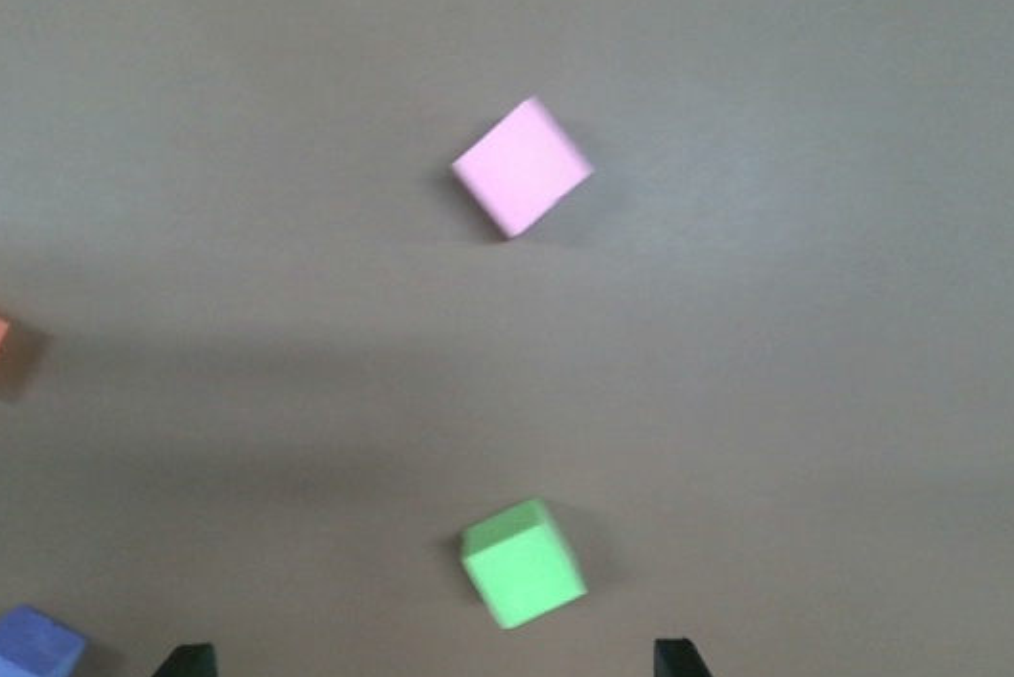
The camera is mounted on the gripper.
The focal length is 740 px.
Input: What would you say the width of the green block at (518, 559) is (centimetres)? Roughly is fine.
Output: Roughly 7 cm.
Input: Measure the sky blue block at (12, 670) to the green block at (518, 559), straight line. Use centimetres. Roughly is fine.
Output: Roughly 37 cm.
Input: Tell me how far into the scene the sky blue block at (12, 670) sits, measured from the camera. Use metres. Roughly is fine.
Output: Roughly 0.52 m.
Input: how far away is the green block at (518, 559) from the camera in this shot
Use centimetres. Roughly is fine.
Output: Roughly 50 cm.
